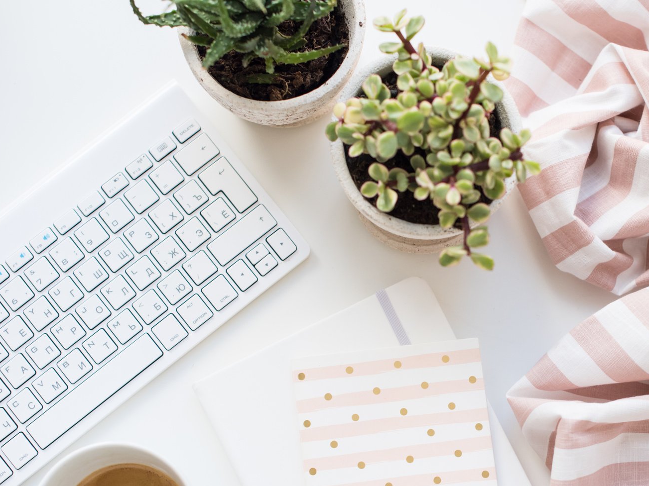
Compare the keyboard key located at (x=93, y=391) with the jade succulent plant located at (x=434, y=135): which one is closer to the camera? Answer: The jade succulent plant is closest.
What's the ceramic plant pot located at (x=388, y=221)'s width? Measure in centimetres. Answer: 10.9 centimetres wide.
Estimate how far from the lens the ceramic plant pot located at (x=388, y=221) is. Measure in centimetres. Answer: Roughly 50.1 centimetres.
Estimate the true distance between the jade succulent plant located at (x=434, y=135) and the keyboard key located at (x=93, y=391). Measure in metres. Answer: Looks like 0.269 metres.
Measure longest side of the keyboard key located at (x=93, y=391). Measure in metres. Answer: Somewhere around 0.092 metres.
